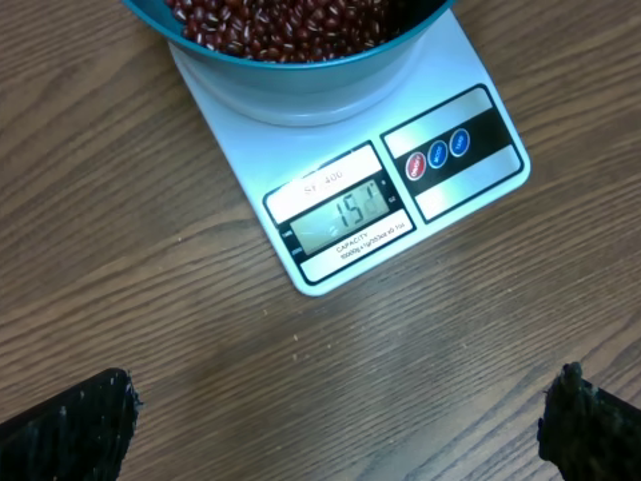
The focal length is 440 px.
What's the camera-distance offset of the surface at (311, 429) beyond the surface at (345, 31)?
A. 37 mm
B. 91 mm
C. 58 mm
A
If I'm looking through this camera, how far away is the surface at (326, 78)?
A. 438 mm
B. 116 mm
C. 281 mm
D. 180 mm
D
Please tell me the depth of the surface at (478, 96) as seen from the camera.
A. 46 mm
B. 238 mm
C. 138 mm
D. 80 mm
B
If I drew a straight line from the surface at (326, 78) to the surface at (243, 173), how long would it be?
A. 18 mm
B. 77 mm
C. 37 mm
B
